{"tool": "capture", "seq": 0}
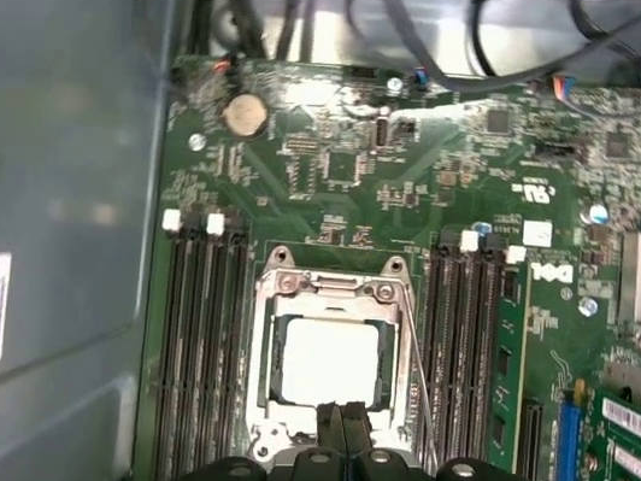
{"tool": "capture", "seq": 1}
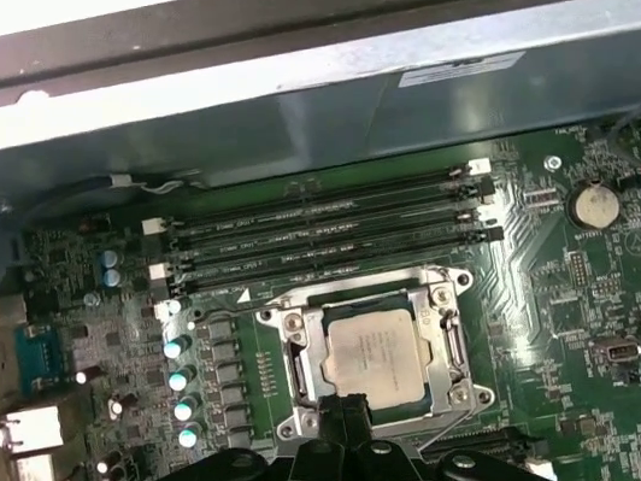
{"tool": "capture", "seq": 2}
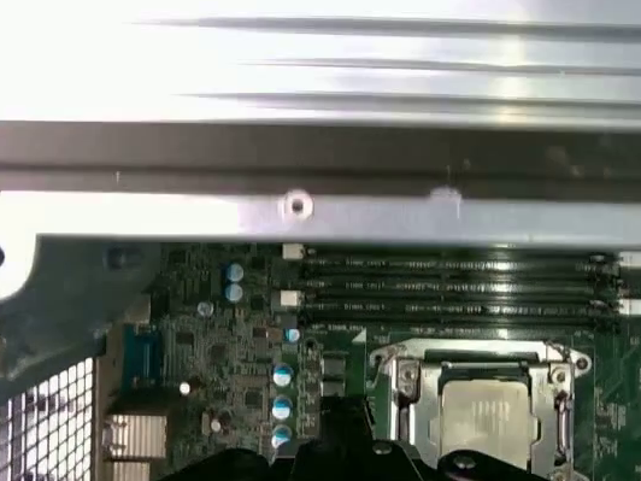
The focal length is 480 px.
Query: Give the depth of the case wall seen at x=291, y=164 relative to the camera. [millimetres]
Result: 74
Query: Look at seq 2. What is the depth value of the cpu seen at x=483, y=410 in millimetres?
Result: 216
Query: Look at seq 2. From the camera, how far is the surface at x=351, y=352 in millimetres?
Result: 223
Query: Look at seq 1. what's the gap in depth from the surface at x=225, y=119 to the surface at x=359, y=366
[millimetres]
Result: 84
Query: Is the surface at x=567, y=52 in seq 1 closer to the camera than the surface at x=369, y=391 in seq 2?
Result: yep
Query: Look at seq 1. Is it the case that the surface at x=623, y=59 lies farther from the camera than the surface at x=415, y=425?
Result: nope
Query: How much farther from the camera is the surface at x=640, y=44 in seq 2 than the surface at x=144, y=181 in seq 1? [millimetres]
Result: 50
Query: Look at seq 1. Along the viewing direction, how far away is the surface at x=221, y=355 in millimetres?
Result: 220
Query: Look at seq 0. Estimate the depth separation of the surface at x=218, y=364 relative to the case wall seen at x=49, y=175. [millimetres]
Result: 86
